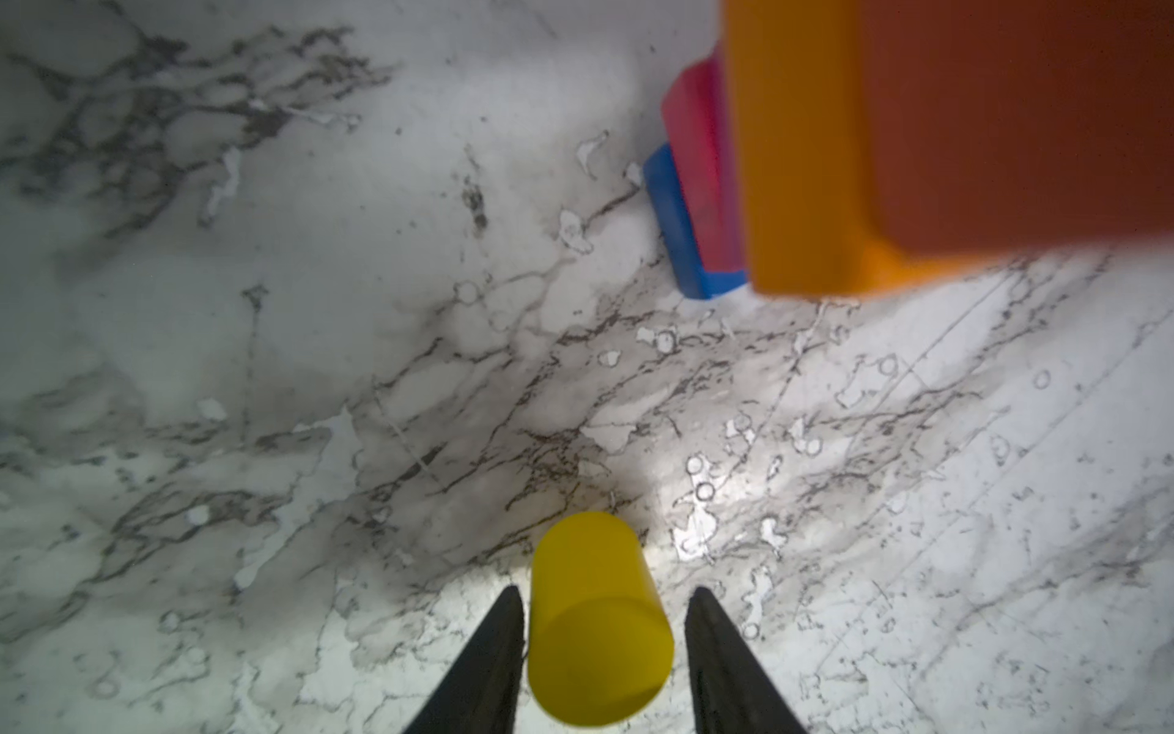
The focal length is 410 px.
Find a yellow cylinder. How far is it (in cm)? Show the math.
Position in the image: (601, 635)
Edge pixels: (531, 619), (666, 619)
Apparent size = 666 - 531 = 135 px
Physical size ≈ 2.7 cm
Distance from the camera = focal length × physical size / apparent size = 410 × 2.7 / 135 = 8.2 cm
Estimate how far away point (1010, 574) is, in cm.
13.7
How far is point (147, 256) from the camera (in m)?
0.081
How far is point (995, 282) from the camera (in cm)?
11.3
